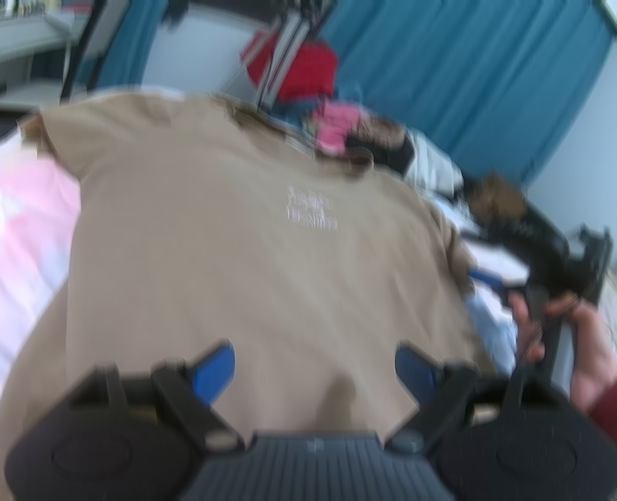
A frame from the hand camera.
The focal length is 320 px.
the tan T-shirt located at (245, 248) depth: 26 cm
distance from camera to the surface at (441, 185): 114 cm
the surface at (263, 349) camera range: 19 cm
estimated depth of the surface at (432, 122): 151 cm
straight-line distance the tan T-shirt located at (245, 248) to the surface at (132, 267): 10 cm
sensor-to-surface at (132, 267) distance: 18 cm
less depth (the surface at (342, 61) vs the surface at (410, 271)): the surface at (410, 271)
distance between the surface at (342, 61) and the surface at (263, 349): 144 cm
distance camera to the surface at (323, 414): 17 cm
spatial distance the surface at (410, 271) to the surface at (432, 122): 147 cm
